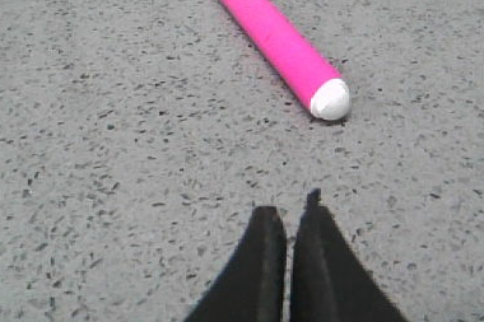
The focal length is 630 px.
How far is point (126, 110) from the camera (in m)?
0.22
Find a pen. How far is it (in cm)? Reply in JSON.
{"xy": [311, 78], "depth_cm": 21.0}
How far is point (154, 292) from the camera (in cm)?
15.8
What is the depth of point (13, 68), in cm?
23.8
